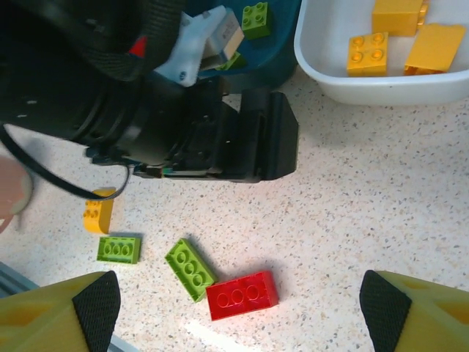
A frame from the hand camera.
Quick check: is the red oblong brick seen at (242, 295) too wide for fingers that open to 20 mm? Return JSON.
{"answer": true}
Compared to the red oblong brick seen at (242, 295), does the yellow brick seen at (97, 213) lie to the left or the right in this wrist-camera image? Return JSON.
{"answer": "left"}
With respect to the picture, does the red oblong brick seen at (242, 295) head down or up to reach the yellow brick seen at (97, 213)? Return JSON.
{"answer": "up"}
